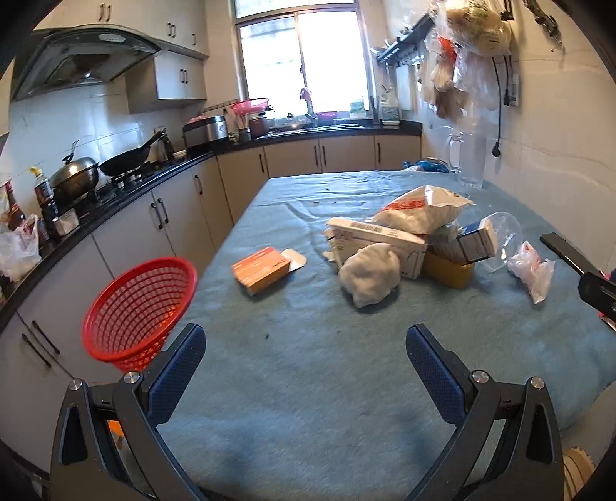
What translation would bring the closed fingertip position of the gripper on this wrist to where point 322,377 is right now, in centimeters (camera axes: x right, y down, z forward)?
(1.3, 5.9, 3.5)

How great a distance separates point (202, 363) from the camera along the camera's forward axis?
0.183m

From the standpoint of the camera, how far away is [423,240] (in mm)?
226

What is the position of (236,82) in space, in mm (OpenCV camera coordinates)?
(-621, -1548, 1622)

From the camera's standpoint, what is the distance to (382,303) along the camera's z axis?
22.9 cm

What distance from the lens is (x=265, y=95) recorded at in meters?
1.754

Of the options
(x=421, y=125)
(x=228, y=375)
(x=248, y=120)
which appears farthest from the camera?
(x=248, y=120)

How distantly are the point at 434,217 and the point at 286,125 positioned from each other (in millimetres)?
2021

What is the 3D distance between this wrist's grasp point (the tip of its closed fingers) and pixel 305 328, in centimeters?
8.6

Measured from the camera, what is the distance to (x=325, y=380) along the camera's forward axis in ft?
0.536

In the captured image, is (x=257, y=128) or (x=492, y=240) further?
(x=257, y=128)

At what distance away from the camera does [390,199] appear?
462mm

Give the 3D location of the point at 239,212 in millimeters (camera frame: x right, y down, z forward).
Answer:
(-512, -341, 1745)

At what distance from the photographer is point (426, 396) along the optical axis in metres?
0.135

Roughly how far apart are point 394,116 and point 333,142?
2.252 feet

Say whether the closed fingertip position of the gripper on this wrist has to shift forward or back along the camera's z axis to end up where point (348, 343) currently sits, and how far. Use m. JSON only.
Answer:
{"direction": "forward", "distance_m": 0.061}

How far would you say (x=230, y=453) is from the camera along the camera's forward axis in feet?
0.374

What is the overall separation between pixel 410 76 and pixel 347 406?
1806mm

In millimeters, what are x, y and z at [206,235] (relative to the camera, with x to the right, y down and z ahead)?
(-627, -133, 1385)

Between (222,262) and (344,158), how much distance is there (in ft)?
4.529

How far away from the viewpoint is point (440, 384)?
71mm

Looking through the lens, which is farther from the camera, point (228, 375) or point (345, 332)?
point (345, 332)

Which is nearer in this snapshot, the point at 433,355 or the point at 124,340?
the point at 433,355

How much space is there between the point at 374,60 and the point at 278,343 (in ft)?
7.267

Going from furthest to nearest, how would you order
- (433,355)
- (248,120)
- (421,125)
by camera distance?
(248,120)
(421,125)
(433,355)

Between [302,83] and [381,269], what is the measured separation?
2133 millimetres

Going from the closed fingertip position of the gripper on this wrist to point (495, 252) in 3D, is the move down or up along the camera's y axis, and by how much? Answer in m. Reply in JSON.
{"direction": "up", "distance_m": 0.039}
